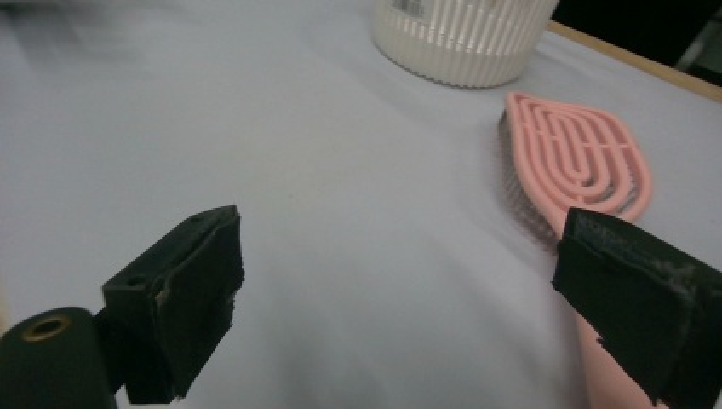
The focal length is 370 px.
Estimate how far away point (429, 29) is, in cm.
28.1
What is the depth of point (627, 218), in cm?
18.3
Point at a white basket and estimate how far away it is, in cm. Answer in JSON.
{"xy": [462, 41], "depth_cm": 27.9}
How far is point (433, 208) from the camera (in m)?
0.213
